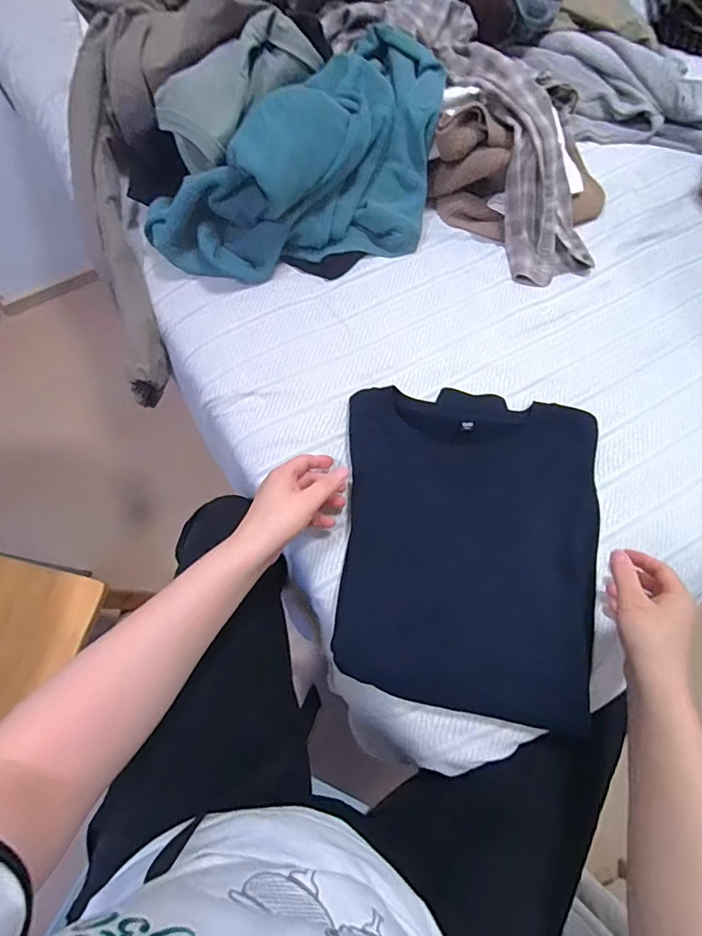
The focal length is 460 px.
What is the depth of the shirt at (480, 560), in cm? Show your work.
Opposite edges: (464, 392), (464, 712)
Real span ≈ 35.7 cm
Span in the image = 712 − 392 = 320 px
Depth = focal length × real span / span in the image = 460 × 35.7 / 320 = 51.3 cm
